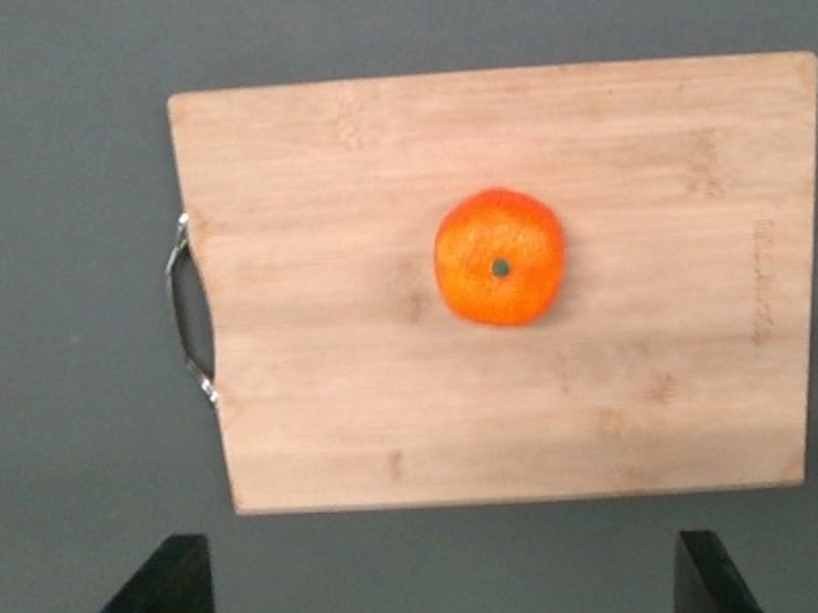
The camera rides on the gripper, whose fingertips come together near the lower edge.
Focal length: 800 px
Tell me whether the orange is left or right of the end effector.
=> Right
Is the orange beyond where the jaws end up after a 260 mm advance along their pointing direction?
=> No
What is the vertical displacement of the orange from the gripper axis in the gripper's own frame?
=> Up by 65 mm
